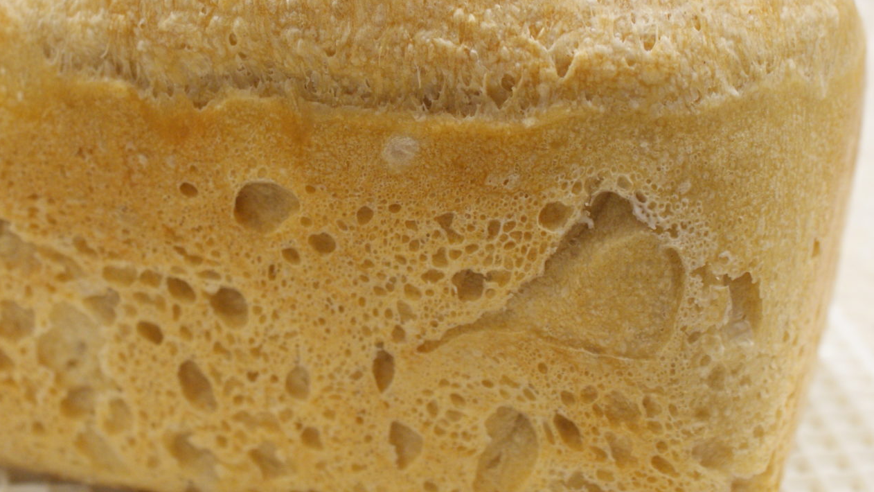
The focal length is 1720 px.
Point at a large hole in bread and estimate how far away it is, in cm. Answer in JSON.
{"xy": [599, 288], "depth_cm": 28.4}
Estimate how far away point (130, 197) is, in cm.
30.0
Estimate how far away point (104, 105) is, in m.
0.29
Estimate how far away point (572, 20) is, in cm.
27.0
